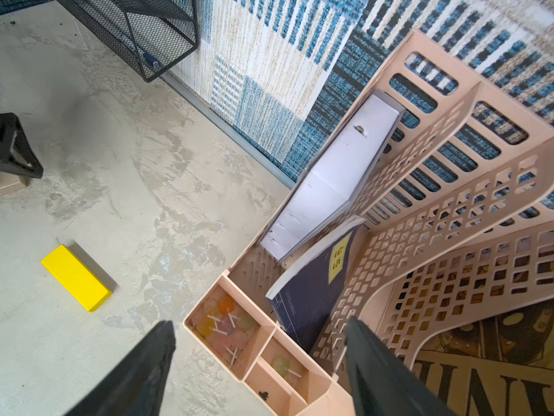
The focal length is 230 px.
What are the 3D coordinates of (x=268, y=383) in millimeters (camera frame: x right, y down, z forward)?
(-12, 214, 306)

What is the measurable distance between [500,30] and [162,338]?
0.34 meters

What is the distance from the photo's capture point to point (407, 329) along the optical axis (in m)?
0.35

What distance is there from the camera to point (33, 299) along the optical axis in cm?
27.6

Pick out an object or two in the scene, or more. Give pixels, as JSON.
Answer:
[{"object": "peach file organiser", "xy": [323, 398]}]

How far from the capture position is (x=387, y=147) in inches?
13.18

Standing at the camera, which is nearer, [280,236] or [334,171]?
[334,171]

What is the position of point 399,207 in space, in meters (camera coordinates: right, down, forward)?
(0.194, -0.001, 0.389)

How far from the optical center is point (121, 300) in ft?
1.00

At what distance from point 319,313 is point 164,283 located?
0.23 m

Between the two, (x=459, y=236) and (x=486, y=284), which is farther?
(x=486, y=284)

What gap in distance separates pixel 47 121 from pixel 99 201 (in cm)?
17.4

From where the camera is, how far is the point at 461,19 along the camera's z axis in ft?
0.75

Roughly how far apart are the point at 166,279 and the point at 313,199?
9.67 inches

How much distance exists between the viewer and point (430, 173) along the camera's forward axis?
32.7 centimetres

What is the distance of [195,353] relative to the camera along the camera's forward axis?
0.31 meters

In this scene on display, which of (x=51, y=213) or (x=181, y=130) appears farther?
(x=181, y=130)

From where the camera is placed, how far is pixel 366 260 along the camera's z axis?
1.322ft
